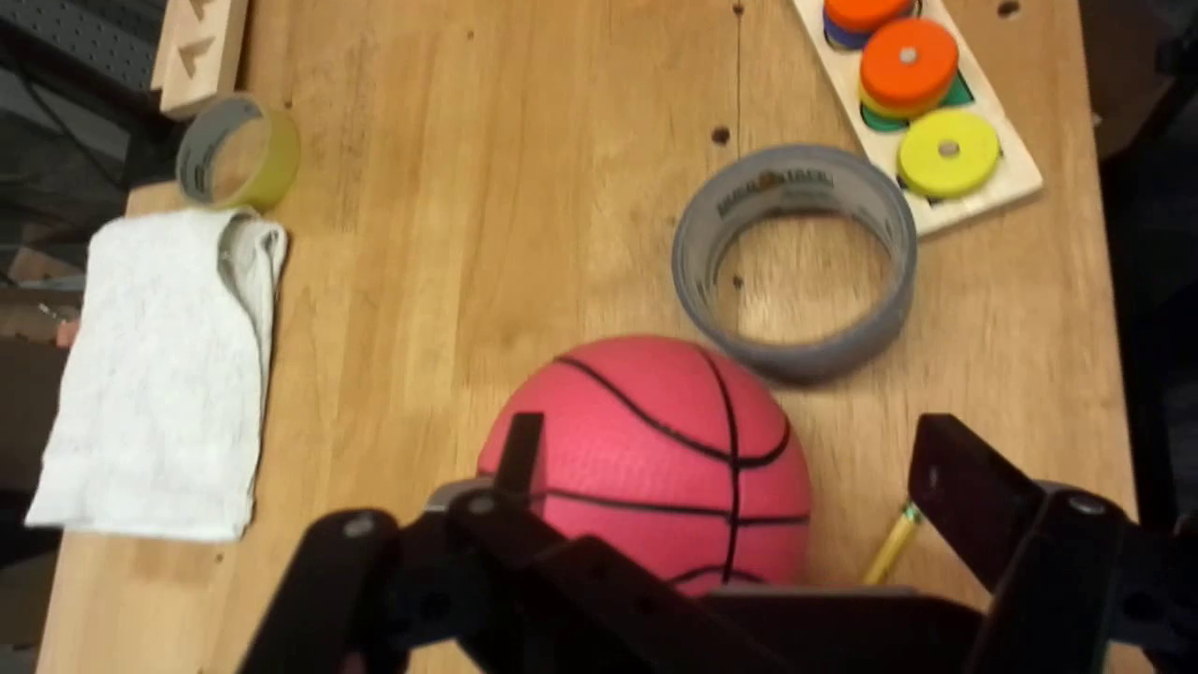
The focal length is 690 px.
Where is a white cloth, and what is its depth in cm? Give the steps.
Position in the image: (168, 373)
Endpoints: (136, 537), (180, 211)
Apparent span = sqrt((180 - 136)**2 + (537 - 211)**2) = 329 px
True span ~ 20.9 cm
Depth = focal length * true span / apparent span = 690 * 20.9 / 329 = 43.8 cm
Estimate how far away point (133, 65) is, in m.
1.09
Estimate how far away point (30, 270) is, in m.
1.63
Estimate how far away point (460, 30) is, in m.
0.41
